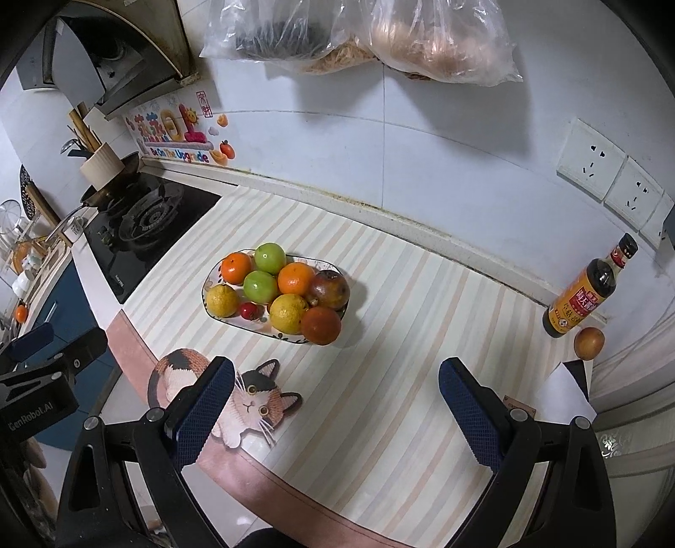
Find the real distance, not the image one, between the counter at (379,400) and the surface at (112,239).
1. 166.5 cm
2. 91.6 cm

2

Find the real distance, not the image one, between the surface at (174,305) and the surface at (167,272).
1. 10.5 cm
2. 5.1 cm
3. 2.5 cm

1

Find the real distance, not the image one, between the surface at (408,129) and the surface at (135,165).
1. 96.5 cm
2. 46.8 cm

1

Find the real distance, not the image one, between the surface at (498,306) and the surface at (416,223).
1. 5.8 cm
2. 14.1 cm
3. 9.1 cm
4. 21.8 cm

4

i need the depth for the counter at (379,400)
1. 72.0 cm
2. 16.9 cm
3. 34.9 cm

3

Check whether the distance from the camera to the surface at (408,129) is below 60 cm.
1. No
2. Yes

2

